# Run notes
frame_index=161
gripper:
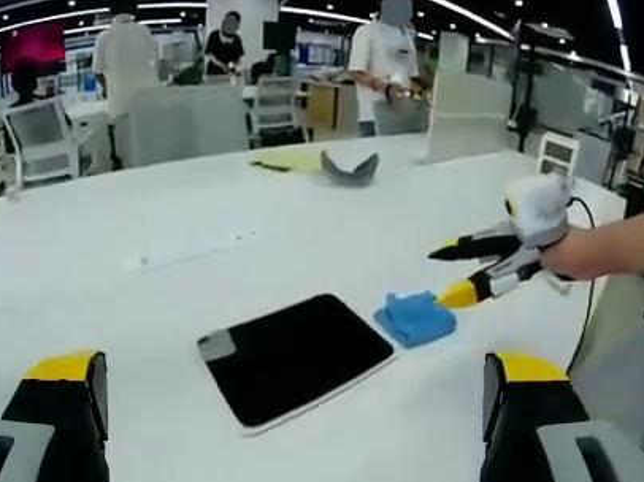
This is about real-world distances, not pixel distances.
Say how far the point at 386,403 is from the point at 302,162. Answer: Around 89 centimeters, point to point.
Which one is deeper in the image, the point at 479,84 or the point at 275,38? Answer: It would be the point at 275,38.
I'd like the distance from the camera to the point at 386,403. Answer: Close to 37 centimeters.
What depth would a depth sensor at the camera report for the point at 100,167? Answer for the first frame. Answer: Its depth is about 230 centimeters.
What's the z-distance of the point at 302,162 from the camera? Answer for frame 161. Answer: Its depth is about 112 centimeters.
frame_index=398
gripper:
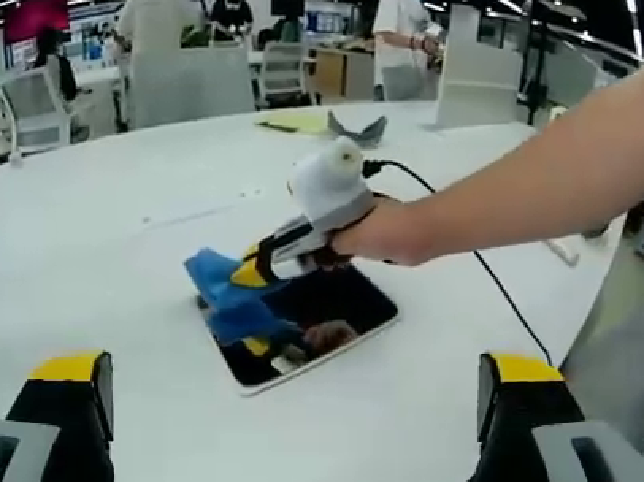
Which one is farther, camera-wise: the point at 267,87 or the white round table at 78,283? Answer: My answer is the point at 267,87.
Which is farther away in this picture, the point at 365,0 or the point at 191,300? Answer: The point at 365,0 is further away.
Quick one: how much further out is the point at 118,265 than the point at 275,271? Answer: By about 10 centimeters.
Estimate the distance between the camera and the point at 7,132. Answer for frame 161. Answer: It's 129 centimeters away.
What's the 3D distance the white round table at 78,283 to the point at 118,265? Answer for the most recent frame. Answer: I'd say 7 centimeters.
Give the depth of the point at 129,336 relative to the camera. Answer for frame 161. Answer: 41 centimeters from the camera.
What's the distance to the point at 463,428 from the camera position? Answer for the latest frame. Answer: The point at 463,428 sits about 30 centimeters away.
